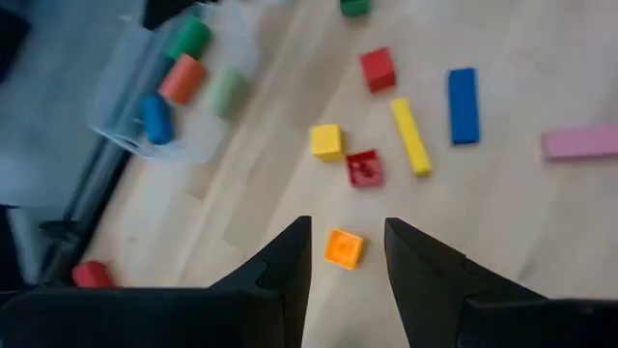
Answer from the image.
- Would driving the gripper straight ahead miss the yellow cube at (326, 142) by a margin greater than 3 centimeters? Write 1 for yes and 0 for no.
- 0
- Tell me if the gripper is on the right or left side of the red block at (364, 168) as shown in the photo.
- Left.
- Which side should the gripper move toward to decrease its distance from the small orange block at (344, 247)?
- Right.
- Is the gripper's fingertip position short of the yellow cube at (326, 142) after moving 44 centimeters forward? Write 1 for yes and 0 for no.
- 0
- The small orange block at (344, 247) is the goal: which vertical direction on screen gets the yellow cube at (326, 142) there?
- Down.
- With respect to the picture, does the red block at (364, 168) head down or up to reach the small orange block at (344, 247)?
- Down.
